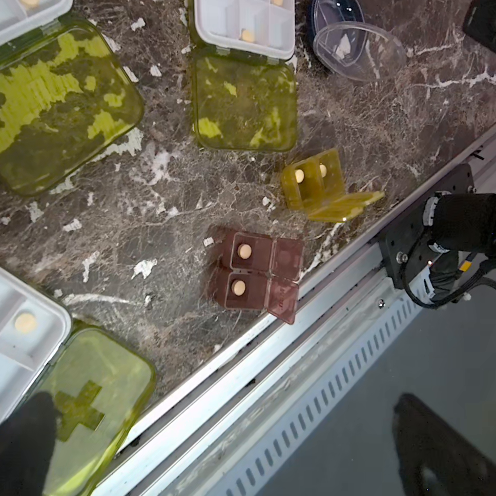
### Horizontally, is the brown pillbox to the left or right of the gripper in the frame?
right

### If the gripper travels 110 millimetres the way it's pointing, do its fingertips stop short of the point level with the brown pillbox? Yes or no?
yes

